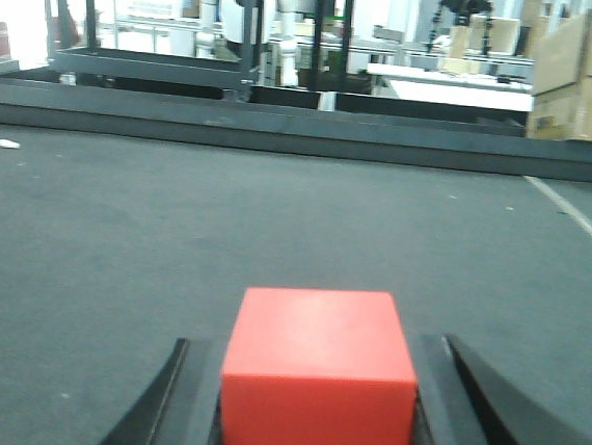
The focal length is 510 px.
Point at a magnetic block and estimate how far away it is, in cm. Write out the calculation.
Location: (318, 399)
Endpoints: (220, 392), (415, 392)
Size in the image = 415 − 220 = 195 px
True size ≈ 3.8 cm
Depth = focal length × true size ÷ size in the image = 510 × 3.8 ÷ 195 = 9.9 cm
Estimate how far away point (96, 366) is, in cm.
43.4
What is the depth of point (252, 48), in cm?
173.0
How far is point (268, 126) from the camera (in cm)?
105.3
